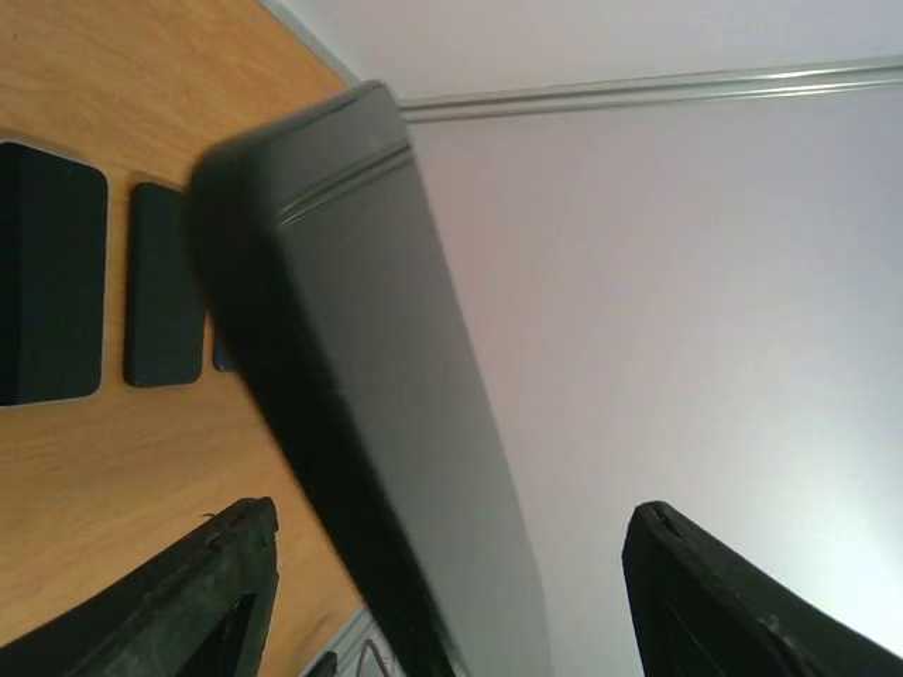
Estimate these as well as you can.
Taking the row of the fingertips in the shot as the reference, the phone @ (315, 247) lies above it.
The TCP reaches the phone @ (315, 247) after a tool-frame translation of 0.012 m to the left, 0.058 m up and 0.024 m back.
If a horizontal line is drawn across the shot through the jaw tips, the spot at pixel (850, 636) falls below it.
